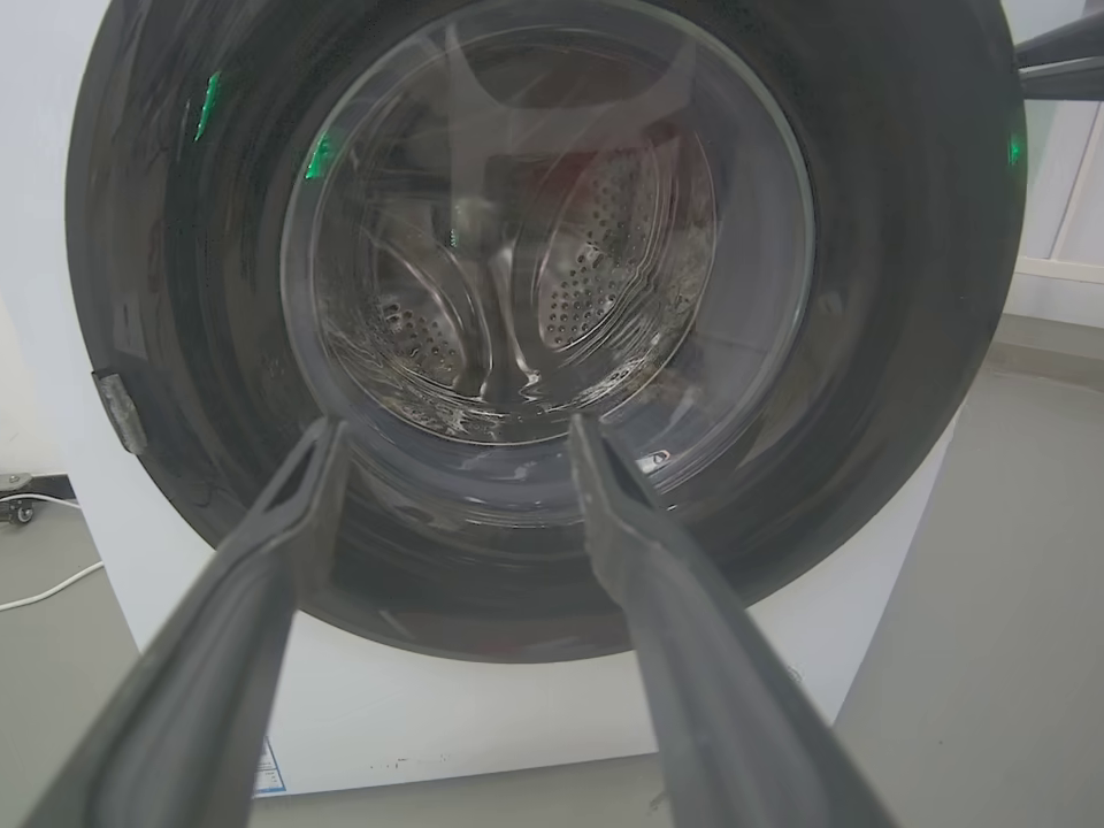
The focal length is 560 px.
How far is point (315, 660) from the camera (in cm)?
43.6
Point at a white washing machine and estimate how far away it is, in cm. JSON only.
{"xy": [222, 168], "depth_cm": 27.4}
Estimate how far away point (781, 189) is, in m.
0.316
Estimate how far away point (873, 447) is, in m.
0.344
